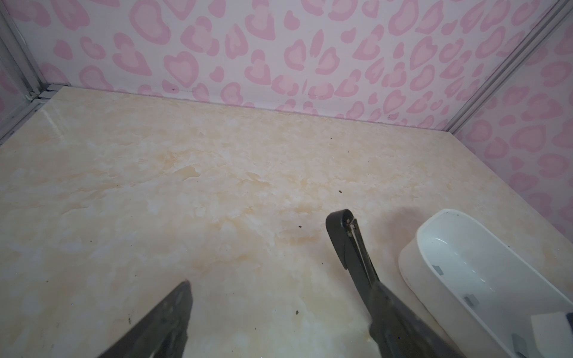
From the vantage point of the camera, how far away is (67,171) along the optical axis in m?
0.298

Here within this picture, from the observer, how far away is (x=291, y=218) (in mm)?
333

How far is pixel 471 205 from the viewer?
0.468 metres

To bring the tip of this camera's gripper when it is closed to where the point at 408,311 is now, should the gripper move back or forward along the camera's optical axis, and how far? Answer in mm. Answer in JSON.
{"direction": "back", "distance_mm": 23}

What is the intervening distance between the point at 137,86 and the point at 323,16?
1.489 feet

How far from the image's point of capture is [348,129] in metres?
0.567

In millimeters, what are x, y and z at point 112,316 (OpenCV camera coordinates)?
(-172, 134, 207)

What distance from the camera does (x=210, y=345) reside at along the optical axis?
210 millimetres

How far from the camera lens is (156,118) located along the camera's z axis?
41.7 centimetres

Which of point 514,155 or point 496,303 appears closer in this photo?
point 496,303

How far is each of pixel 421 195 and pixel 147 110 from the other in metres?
0.623

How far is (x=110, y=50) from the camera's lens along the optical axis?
1.374ft

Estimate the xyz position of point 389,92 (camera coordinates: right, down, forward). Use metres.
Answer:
(0.337, -0.244, 0.607)

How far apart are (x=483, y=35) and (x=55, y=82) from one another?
1.054m

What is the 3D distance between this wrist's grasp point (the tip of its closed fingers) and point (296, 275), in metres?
0.197

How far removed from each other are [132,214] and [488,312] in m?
0.539

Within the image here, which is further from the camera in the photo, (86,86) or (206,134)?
(86,86)

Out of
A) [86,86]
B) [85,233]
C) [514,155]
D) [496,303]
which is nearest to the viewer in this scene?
[85,233]

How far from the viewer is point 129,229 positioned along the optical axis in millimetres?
265

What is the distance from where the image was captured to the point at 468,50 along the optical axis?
1.829 ft

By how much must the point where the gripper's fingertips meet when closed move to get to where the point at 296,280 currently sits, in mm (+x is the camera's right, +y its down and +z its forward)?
(25, 78, 177)

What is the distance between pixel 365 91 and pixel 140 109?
0.581 metres

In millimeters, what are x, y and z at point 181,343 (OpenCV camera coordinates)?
(-41, 65, 84)

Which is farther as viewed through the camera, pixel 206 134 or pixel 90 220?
pixel 206 134

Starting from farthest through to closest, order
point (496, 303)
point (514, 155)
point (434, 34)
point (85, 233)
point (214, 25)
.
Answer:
point (514, 155) > point (434, 34) > point (214, 25) > point (496, 303) > point (85, 233)

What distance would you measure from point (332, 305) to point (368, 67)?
0.547 meters

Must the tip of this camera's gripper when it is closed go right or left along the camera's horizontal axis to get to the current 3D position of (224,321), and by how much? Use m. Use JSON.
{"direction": "left", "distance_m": 0.060}
